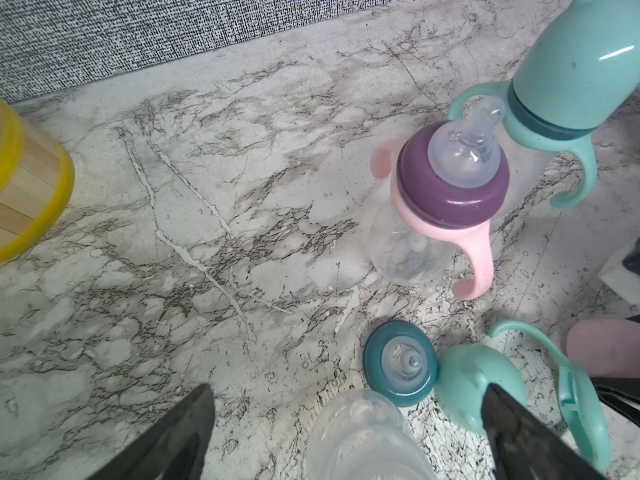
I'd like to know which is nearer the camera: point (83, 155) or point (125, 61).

point (83, 155)

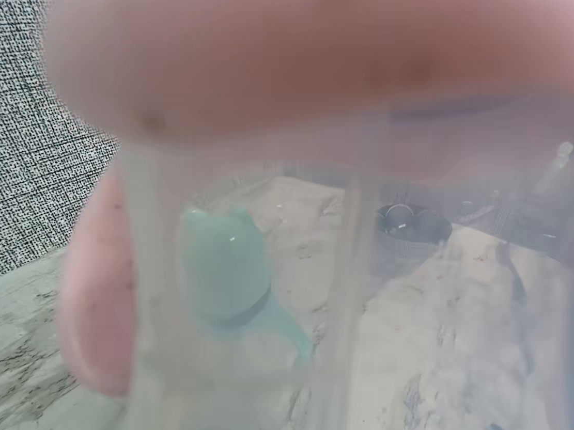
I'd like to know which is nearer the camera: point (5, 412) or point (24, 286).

point (5, 412)

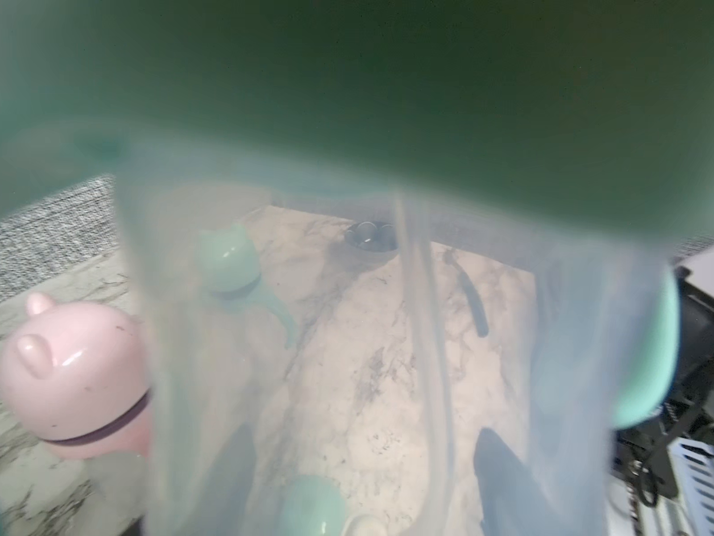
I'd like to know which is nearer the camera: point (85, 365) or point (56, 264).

point (85, 365)

